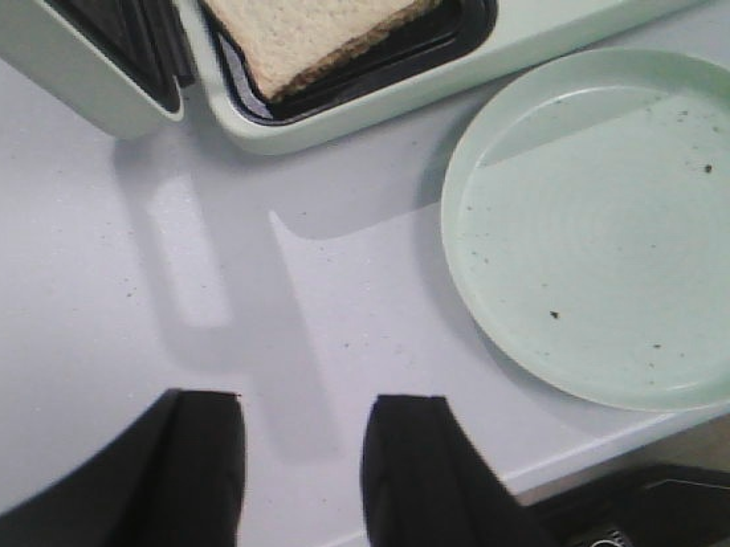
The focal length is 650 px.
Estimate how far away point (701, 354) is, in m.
0.32
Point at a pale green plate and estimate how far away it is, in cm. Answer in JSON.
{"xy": [587, 195], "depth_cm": 34.7}
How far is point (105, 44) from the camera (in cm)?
23.2
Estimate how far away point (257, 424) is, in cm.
34.6
